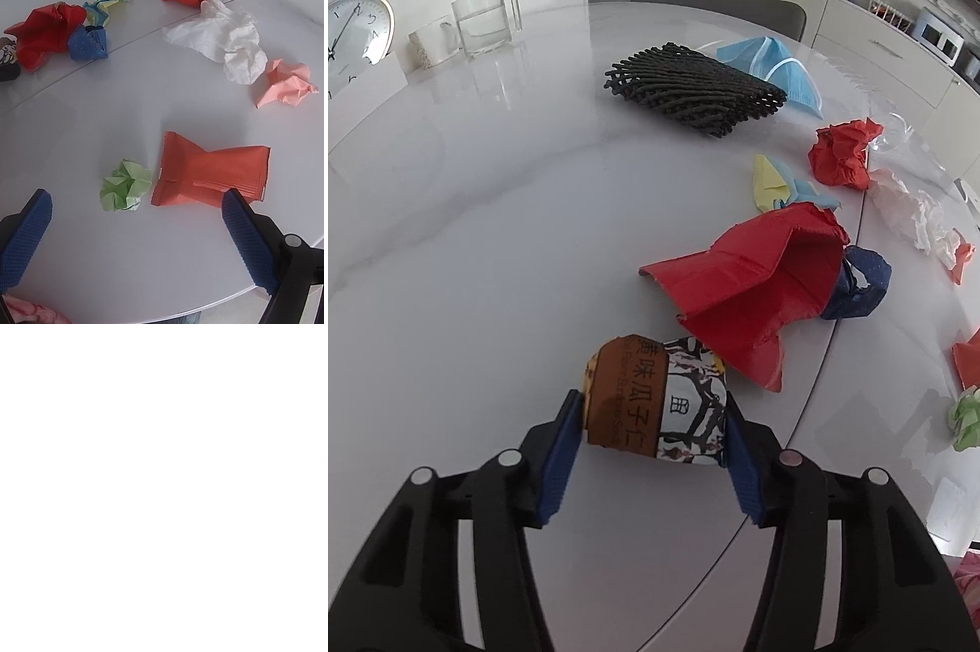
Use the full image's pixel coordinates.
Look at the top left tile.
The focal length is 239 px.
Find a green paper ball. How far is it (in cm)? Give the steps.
Pixel: (124, 186)
Edges: (107, 211), (141, 165)
Span in the image = √((141 - 107)² + (211 - 165)²) = 57 px
Physical span ≈ 3.9 cm
Distance from the camera = focal length × physical span / span in the image = 239 × 3.9 / 57 = 16.4 cm
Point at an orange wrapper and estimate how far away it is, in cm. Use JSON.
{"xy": [209, 175], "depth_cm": 15.3}
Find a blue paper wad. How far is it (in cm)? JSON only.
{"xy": [87, 43], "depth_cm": 19.6}
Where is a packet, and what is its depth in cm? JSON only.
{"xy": [4, 53], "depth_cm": 23.3}
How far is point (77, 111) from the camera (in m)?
0.214
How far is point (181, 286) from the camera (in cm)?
15.3
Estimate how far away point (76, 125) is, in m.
0.211
